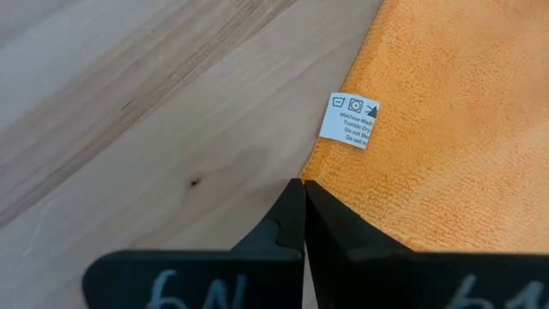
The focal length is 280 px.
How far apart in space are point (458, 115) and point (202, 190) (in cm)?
11.0

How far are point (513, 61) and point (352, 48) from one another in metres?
0.08

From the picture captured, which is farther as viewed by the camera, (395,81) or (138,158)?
(395,81)

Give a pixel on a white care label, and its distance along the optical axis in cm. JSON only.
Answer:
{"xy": [350, 120], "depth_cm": 10.4}

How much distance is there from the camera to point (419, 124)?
4.51 inches

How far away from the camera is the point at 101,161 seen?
8.7cm

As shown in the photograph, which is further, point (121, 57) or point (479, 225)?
point (479, 225)

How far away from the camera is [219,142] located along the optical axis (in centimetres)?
9.3

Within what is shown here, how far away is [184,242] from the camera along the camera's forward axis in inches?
3.55

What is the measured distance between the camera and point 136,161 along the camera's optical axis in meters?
0.09

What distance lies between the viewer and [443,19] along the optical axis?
11.6cm

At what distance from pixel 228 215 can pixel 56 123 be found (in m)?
0.06

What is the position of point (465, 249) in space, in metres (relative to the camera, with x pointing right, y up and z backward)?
(0.083, -0.040, -0.118)

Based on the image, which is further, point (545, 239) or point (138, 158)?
point (545, 239)

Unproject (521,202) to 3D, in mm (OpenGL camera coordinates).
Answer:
(110, -21, -123)

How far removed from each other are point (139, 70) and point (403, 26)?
0.334 ft

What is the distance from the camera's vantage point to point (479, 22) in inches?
4.67

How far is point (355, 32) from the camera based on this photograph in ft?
0.34
